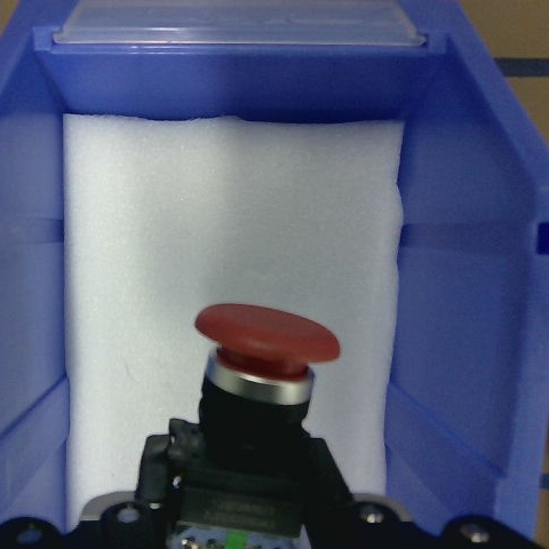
Estimate the distance between the camera and the red-capped button located at (263, 342). Report lengths in centimeters. Around 15.3 cm.
Measure longest side of the red-capped button located at (263, 342). Report lengths in centimeters. Best guess, 4.3 cm.
